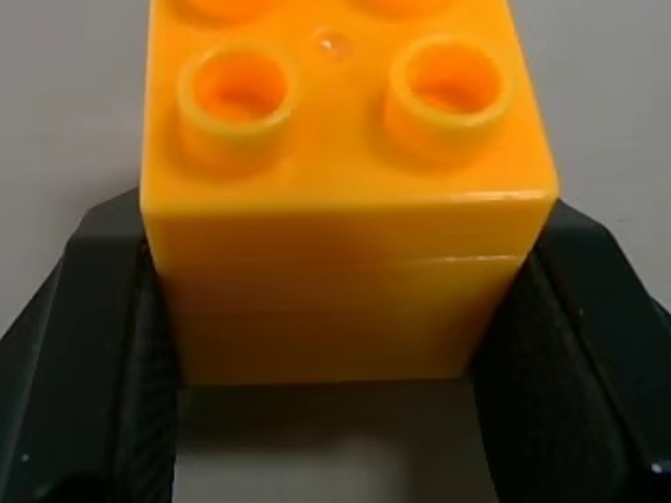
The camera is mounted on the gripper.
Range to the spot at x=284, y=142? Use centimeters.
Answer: I'd say 6.8cm.
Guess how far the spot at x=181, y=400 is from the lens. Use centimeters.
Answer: Roughly 8.5cm from the viewpoint.
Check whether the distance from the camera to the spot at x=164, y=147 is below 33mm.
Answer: No
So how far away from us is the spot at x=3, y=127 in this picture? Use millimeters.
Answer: The depth is 99mm.
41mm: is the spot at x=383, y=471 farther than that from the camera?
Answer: Yes
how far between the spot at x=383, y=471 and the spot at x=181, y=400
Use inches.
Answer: roughly 0.8in
